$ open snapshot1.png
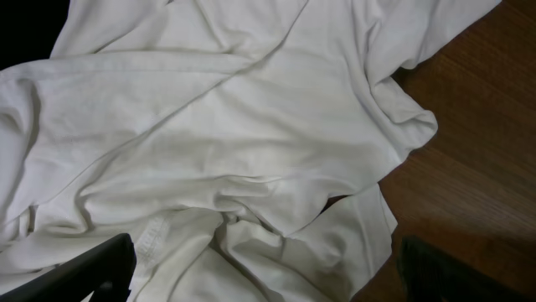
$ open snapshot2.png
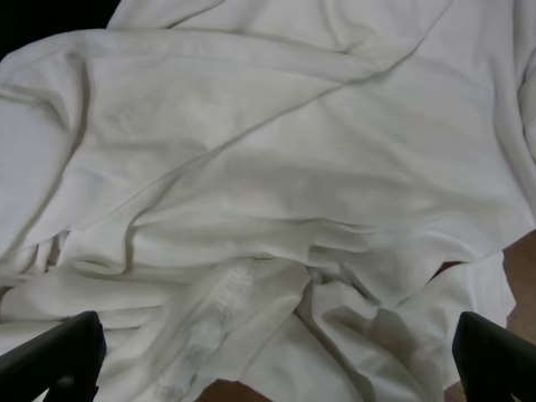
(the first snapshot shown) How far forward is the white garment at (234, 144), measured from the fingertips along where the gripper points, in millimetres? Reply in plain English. Along where the gripper points, the separation between its tips and the white garment at (234, 144) is 111 mm.
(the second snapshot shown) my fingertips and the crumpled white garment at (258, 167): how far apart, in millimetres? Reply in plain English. The distance from the fingertips to the crumpled white garment at (258, 167) is 110 mm.
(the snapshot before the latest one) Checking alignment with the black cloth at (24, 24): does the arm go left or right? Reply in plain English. Measured against the claw, the black cloth at (24, 24) lies left.
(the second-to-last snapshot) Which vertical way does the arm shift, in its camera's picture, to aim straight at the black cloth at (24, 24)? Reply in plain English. In my own camera frame, to point at the black cloth at (24, 24) I have to go up.
